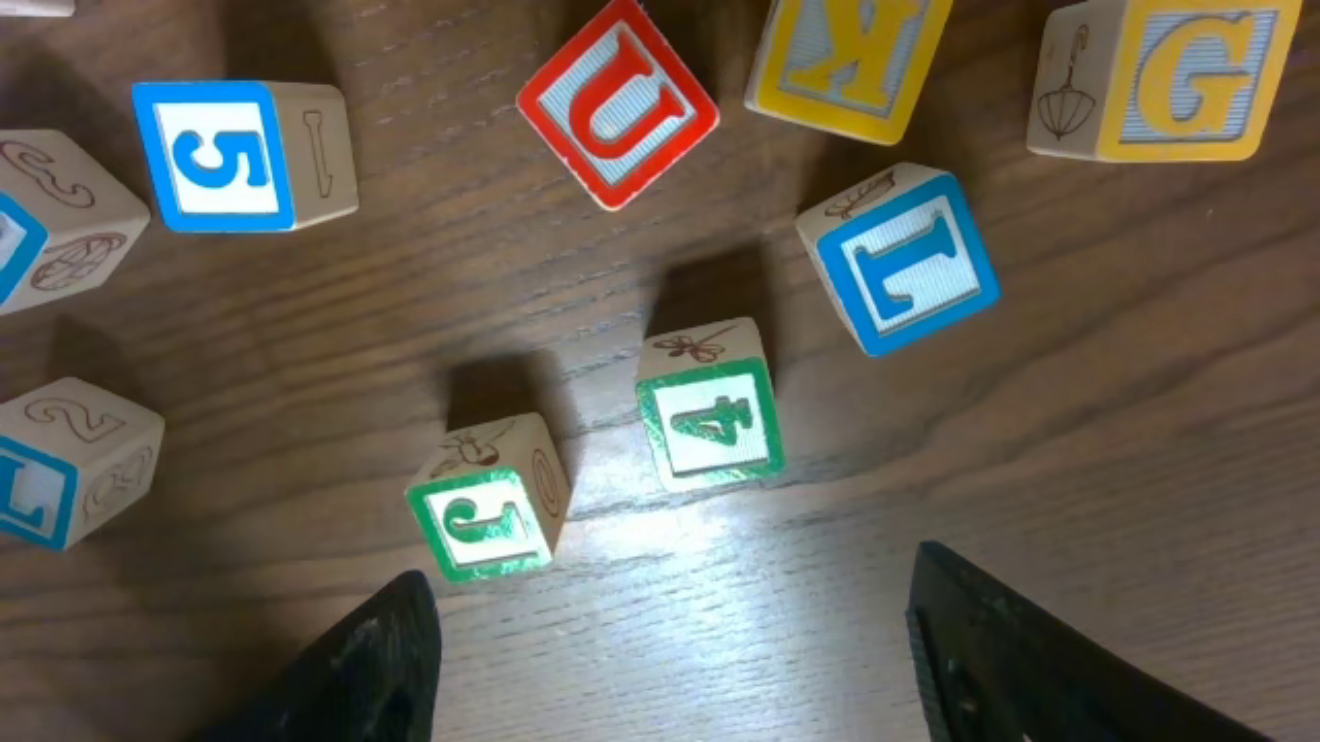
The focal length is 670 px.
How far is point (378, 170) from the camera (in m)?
0.168
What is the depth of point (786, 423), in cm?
18.6
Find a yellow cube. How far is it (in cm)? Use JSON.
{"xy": [846, 54], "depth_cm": 12.5}
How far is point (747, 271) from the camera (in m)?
0.171
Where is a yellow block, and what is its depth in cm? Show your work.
Location: (1203, 50)
Opposite edges: (1112, 80), (1277, 80)
Apparent size = 1277 − 1112 = 165 px
Physical size ≈ 3.0 cm
Distance from the camera = focal length × physical size ÷ apparent size = 670 × 3.0 ÷ 165 = 12.2 cm
